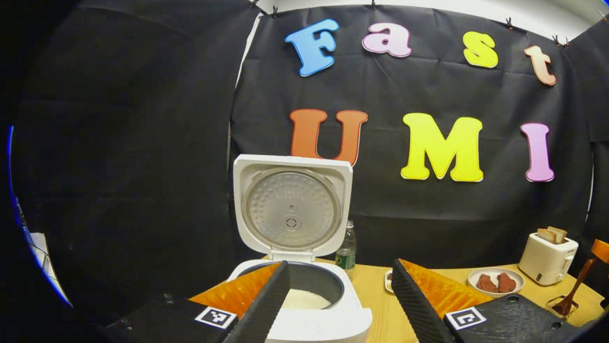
Next: the white rice cooker at (x=309, y=324) or pixel (x=259, y=164), which is closer to the camera?
the white rice cooker at (x=309, y=324)
the camera and pixel (x=195, y=55) less than 130 centimeters apart? True or false?
true
I'd like to know which is nearer the camera: pixel (x=445, y=323) or pixel (x=228, y=144).
pixel (x=445, y=323)
camera to pixel (x=452, y=23) distance pls
[centimeters]
64.2 centimeters
Is pixel (x=298, y=164) located more distant from the camera compared to pixel (x=249, y=288)? True or false?
true
Q: distance between the white rice cooker at (x=309, y=324) and pixel (x=298, y=164) (centimeters)?
30.1 centimeters
